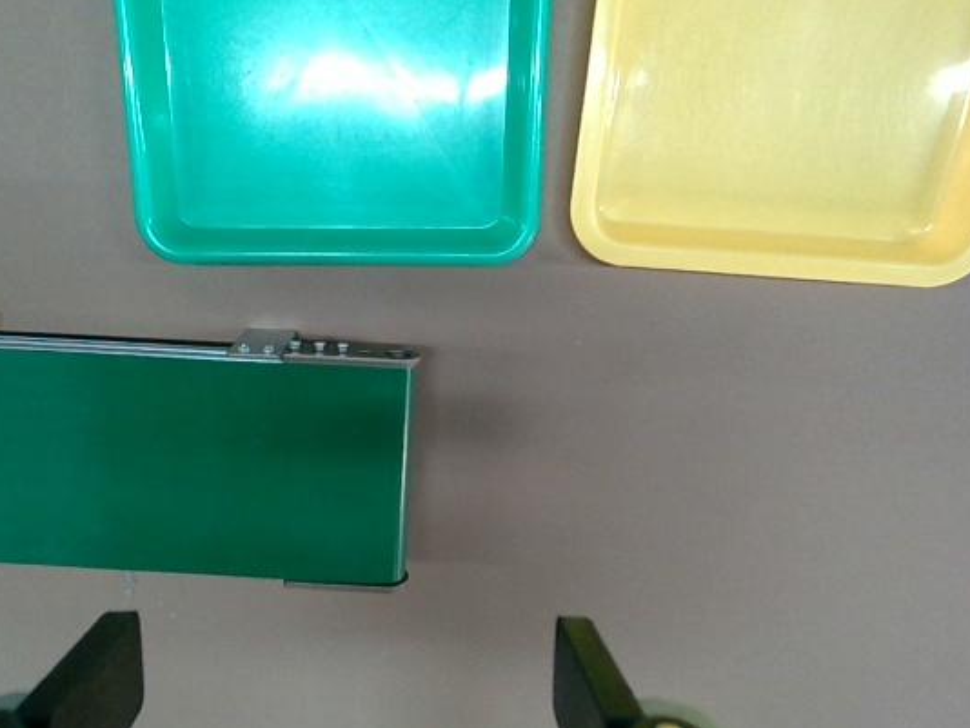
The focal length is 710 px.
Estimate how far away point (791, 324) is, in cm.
47.0
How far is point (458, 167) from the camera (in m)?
0.45
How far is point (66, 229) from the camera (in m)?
0.47
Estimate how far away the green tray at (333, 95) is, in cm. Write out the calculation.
Physical size ~ 24.9 cm
Edge pixels: (126, 102), (542, 102)
Apparent size = 542 - 126 = 416 px
Depth = focal length * physical size / apparent size = 710 * 24.9 / 416 = 42.5 cm
